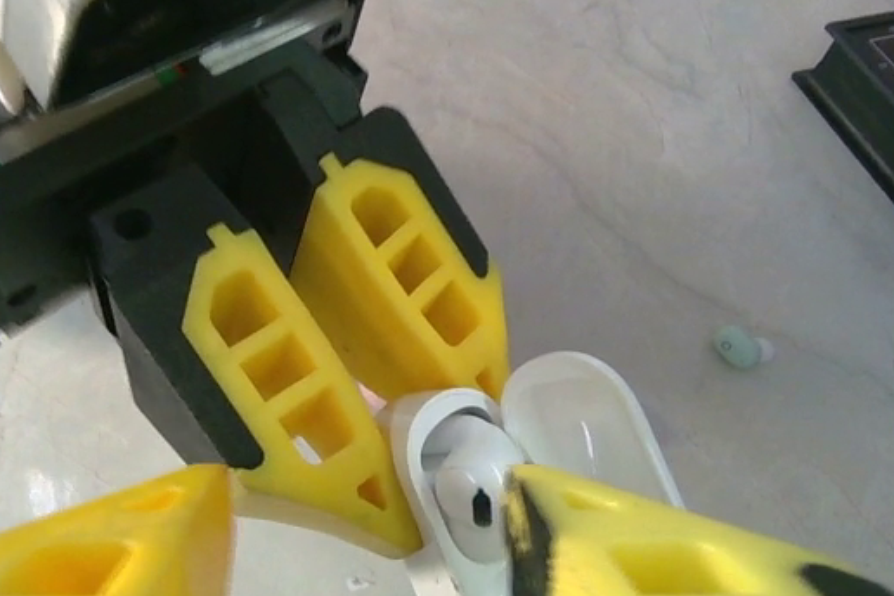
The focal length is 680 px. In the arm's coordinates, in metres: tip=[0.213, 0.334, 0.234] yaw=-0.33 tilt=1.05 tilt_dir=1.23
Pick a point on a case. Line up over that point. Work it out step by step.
Case: pixel (456, 434)
Where the gripper would land: (364, 535)
Offset right in the image ≈ 0.015 m
Offset up in the image ≈ 0.015 m
Image right, in the arm's axes = (cos(yaw), sin(yaw)) = (cos(-0.33), sin(-0.33)) = (0.946, -0.324)
Image up, in the arm's axes = (-sin(yaw), cos(yaw)) = (0.324, 0.946)
Move = offset right × image right + offset up × image up = 0.015 × (0.946, -0.324) + 0.015 × (0.324, 0.946) = (0.019, 0.009) m
Target = tip + move = (0.213, 0.334) + (0.019, 0.009) = (0.232, 0.343) m
Length of the move = √(0.019² + 0.009²) = 0.021 m
Already lined up (within 0.02 m)? 0.021 ≥ 0.02, so no
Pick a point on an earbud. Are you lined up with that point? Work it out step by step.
Earbud: pixel (470, 499)
Where the gripper would land: (364, 535)
Offset right in the image ≈ 0.017 m
Offset up in the image ≈ 0.004 m
Image right, in the arm's axes = (cos(yaw), sin(yaw)) = (cos(-0.33), sin(-0.33)) = (0.946, -0.324)
Image up, in the arm's axes = (-sin(yaw), cos(yaw)) = (0.324, 0.946)
Move = offset right × image right + offset up × image up = 0.017 × (0.946, -0.324) + 0.004 × (0.324, 0.946) = (0.017, -0.002) m
Target = tip + move = (0.213, 0.334) + (0.017, -0.002) = (0.230, 0.332) m
Length of the move = √(0.017² + (-0.002)²) = 0.017 m
Lined up (within 0.02 m)? 0.017 < 0.02, so yes
